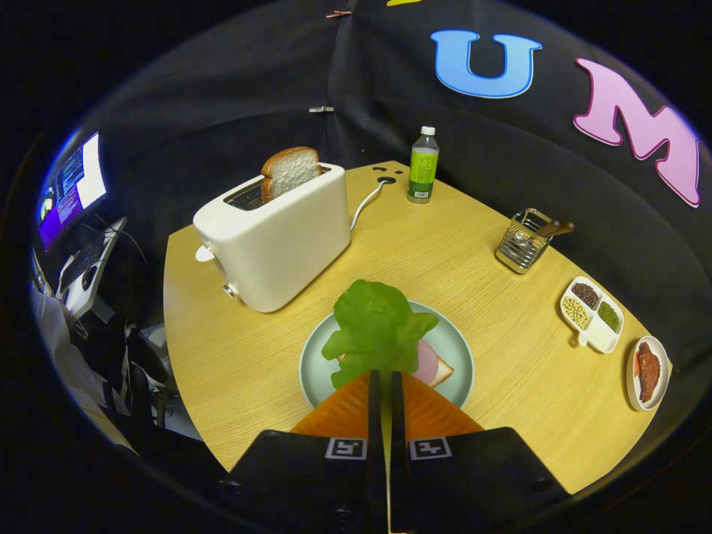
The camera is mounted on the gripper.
Estimate depth: the white toaster located at <279, 236>. Report lengths in centimetres. Round it. Spell it out. -> Twenty-eight centimetres
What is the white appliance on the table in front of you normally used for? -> It is normally used for toasting slices of bread.
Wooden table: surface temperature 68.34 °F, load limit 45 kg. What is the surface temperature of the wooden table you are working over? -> The surface temperature of the wooden table is 68.34 °F.
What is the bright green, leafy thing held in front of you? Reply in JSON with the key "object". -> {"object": "lettuce leaf"}
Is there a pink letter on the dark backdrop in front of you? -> Yes, there is a pink letter on the dark backdrop.
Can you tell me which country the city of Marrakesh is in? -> Marrakesh is in Morocco.
Answer this for the image: the green bottle located at <423, 164> closer to the camera than the pale green plate located at <314, 363>? -> No
